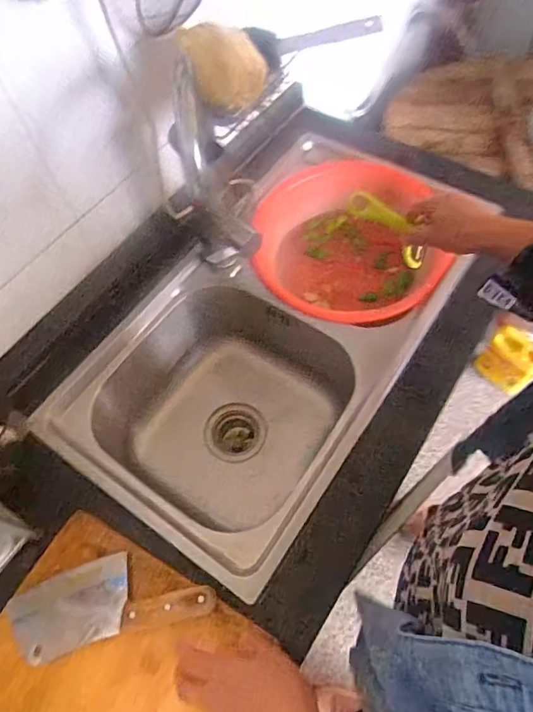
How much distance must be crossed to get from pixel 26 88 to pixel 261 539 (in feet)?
2.007

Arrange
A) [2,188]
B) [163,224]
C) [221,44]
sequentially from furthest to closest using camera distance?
[163,224] → [2,188] → [221,44]

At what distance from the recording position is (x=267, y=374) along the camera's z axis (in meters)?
0.889

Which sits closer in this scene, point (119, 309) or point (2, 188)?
point (2, 188)

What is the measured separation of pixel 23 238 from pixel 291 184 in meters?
0.478

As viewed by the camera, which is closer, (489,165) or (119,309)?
(119,309)

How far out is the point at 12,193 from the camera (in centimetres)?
63.8

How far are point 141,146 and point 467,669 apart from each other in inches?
27.59

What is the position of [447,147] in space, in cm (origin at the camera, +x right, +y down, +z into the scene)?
(45.6, -52.6, 121.2)

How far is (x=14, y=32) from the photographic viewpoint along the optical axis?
518mm

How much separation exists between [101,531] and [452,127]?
3.973 ft

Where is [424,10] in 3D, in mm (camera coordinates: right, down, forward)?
(419, -918, 1280)

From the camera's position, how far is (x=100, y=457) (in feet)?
2.148

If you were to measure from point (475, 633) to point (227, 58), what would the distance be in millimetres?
592

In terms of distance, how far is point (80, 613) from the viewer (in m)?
0.544

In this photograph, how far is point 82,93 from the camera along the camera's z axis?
596mm

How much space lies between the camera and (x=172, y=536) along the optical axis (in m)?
0.593

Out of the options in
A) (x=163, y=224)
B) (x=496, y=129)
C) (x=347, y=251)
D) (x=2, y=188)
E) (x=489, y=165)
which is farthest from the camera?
(x=496, y=129)

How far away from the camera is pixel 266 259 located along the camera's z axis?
2.797 ft

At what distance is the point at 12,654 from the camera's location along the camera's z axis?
1.742 ft

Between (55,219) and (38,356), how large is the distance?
0.681ft

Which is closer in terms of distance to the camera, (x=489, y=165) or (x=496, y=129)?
(x=489, y=165)

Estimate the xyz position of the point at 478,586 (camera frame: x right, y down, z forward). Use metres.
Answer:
(0.091, 0.099, 0.207)
